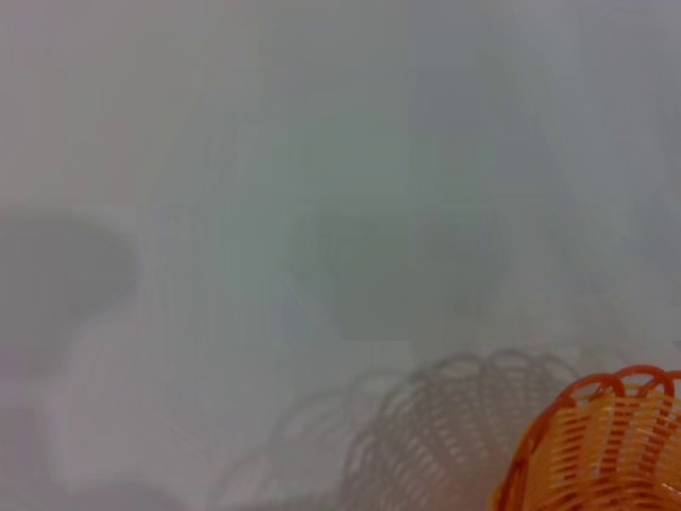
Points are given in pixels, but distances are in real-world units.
direct distance the point at (636, 296)–the point at (265, 362): 8.7 inches
the point at (636, 296) observed depth: 13.6 inches
the point at (271, 285) depth value: 9.1 inches
